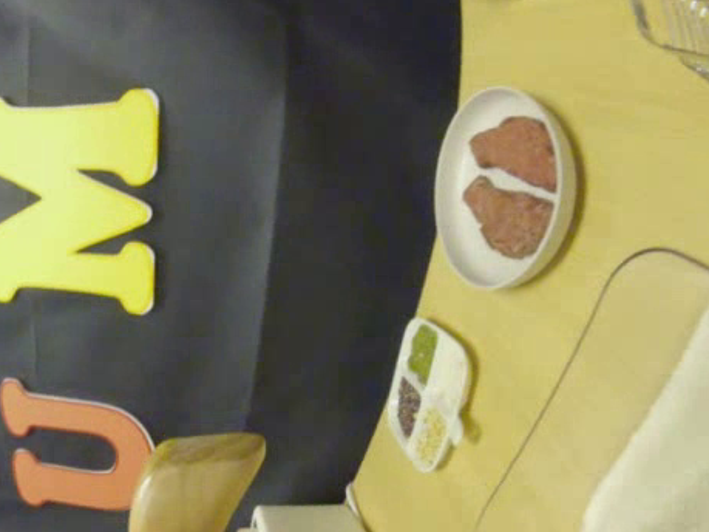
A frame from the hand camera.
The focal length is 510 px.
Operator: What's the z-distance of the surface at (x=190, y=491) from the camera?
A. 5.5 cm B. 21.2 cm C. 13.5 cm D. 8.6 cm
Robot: D
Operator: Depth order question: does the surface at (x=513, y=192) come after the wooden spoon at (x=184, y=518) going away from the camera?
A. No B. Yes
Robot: B
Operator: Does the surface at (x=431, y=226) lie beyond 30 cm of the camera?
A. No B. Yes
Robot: B
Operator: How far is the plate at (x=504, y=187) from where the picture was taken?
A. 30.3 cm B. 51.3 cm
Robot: B
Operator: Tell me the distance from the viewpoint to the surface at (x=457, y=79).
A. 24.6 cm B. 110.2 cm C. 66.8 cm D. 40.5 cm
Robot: C
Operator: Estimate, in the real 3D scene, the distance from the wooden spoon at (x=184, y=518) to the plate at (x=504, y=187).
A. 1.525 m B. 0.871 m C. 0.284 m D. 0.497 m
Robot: D
